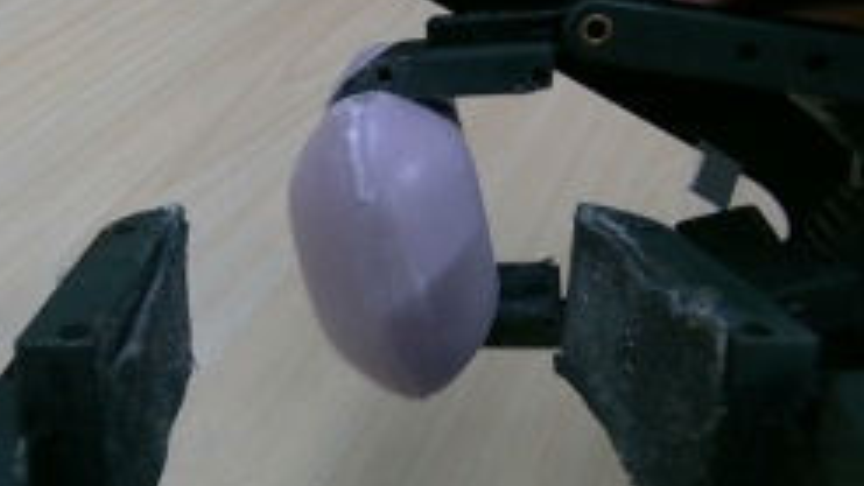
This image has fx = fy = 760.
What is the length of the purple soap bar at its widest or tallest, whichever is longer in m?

0.051 m.

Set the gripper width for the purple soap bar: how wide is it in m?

0.031 m.

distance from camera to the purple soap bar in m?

0.116 m.

